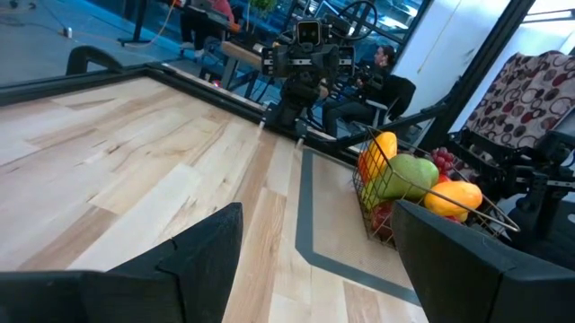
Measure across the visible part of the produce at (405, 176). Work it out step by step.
Real span ≈ 10.9 cm
Opposite edges: (378, 177), (437, 175)
Span in the image = √((437 - 378)² + (177 - 175)²) = 59 px
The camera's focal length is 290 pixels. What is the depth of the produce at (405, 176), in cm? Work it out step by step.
Distance = focal length × real span / span in the image = 290 × 10.9 / 59 = 53.6 cm
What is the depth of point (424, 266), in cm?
8.4
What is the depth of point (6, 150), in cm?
31.6
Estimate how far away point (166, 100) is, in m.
0.634
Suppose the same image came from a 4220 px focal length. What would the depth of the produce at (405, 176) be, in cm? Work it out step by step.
Distance = focal length × real span / span in the image = 4220 × 10.9 / 59 = 779.6 cm
